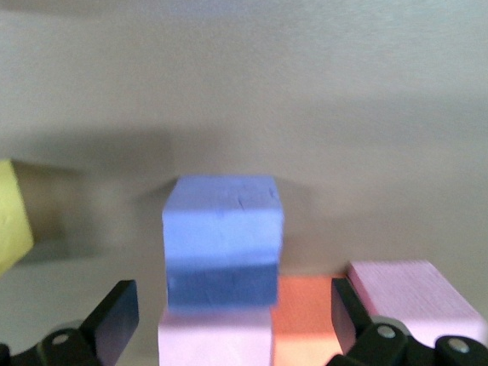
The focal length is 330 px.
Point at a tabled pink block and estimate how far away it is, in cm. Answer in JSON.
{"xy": [233, 338], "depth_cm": 17.9}
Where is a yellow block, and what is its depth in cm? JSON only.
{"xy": [8, 240], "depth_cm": 19.8}
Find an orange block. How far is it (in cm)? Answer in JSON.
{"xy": [305, 340], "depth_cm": 18.6}
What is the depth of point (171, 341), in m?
0.179
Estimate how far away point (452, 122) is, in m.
0.216
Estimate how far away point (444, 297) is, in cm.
20.7
